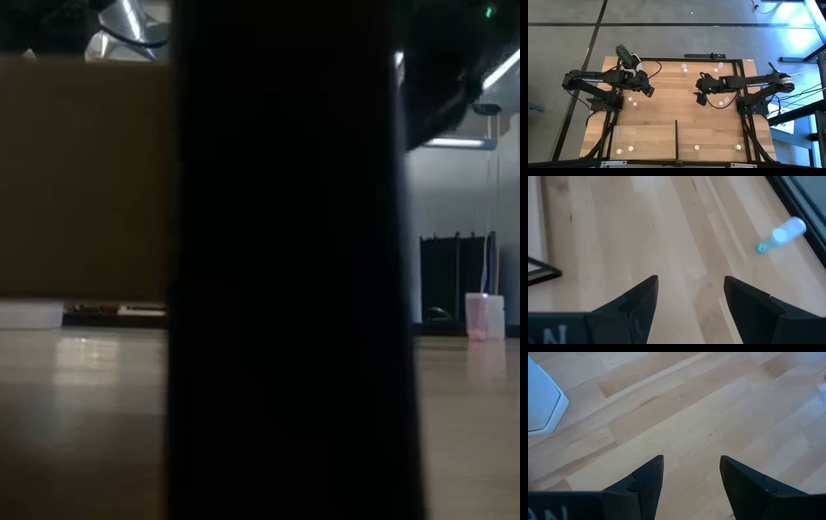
<question>Robot, how far forward along the approach axis is the white hexagonal pot seen at (539, 404) from your fingertips?
(A) 235 millimeters
(B) 128 millimeters
(C) 792 millimeters
(D) 431 millimeters</question>
<answer>B</answer>
<question>In this picture, the white hexagonal pot seen at (539, 404) is left of the gripper or right?
(A) right
(B) left</question>
<answer>B</answer>
<question>How much higher or lower than the tool line is the white hexagonal pot seen at (539, 404), as seen by the wrist camera?
(A) 26 millimeters down
(B) 26 millimeters up</question>
<answer>B</answer>
